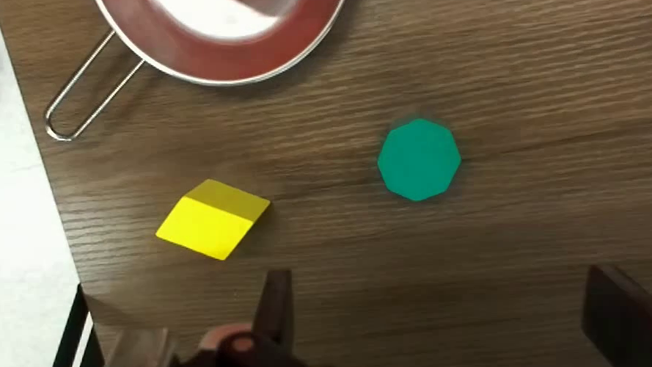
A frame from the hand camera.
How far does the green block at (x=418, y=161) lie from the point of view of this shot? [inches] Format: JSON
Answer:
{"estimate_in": 10}
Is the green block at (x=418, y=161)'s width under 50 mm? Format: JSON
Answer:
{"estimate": true}
